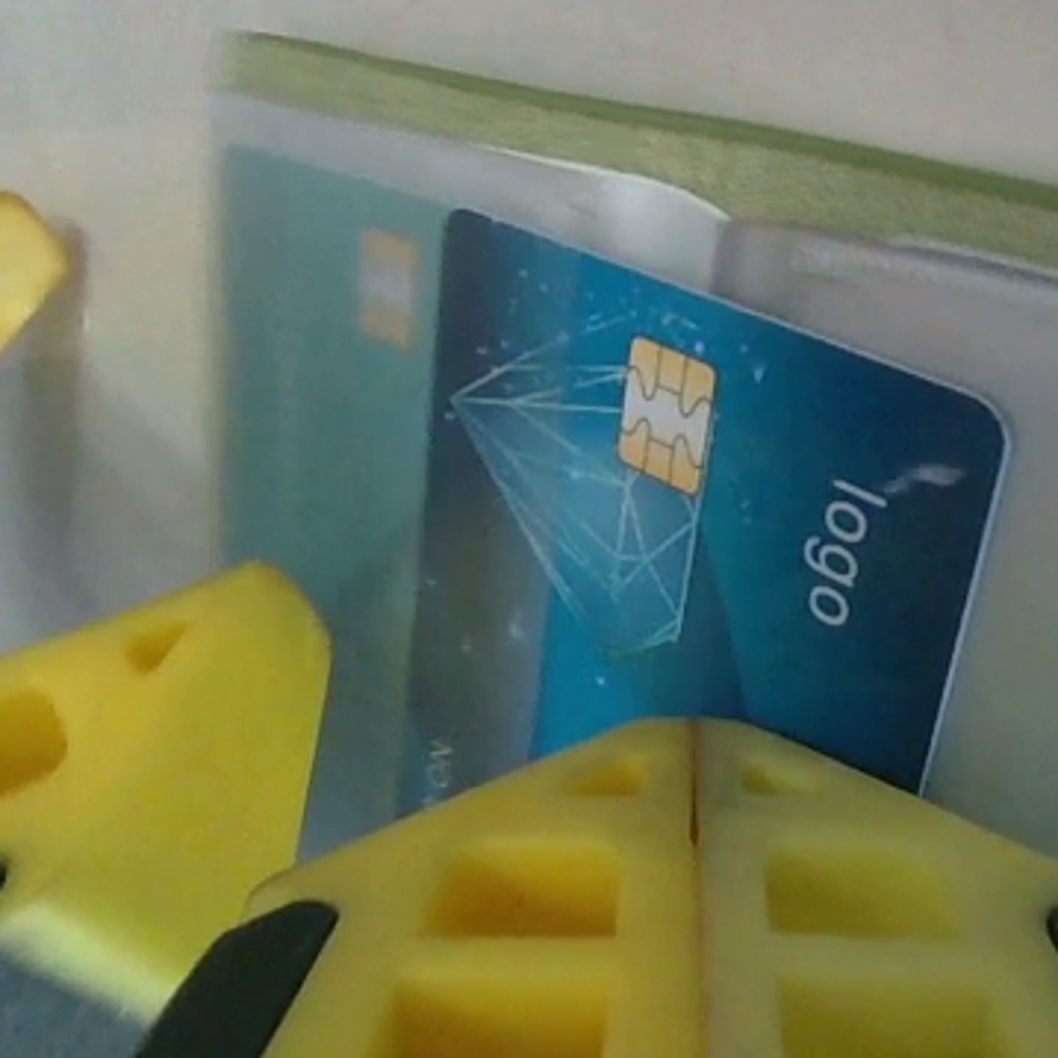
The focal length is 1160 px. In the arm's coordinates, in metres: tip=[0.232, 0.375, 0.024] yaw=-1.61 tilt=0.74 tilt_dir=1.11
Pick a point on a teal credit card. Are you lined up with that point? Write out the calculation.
Teal credit card: pixel (325, 251)
Going straight down, the gripper lands at: (765, 731)
Error right in the picture ≈ -0.066 m
Error up in the picture ≈ 0.037 m
Picture right, in the arm's axes = (cos(yaw), sin(yaw)) = (cos(-1.61), sin(-1.61)) = (-0.039, -0.999)
Picture up, in the arm's axes = (-sin(yaw), cos(yaw)) = (0.999, -0.039)
Move = error right × picture right + error up × picture up = -0.066 × (-0.039, -0.999) + 0.037 × (0.999, -0.039) = (0.040, 0.064) m
Target = tip + move = (0.232, 0.375) + (0.040, 0.064) = (0.272, 0.439) m
Distance to move = √(0.040² + 0.064²) = 0.075 m
Lined up (within 0.02 m)? 0.075 ≥ 0.02, so no
